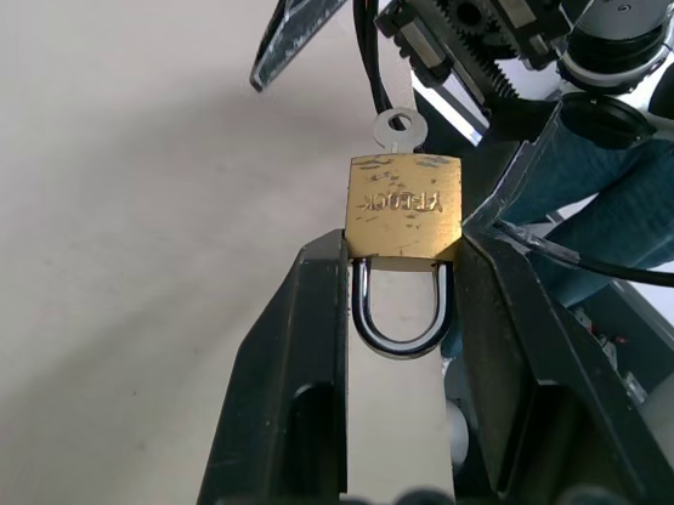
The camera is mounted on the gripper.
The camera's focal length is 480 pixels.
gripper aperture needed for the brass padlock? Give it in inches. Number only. 0.9
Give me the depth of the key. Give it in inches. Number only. 4.5
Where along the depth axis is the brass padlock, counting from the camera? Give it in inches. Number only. 3.8
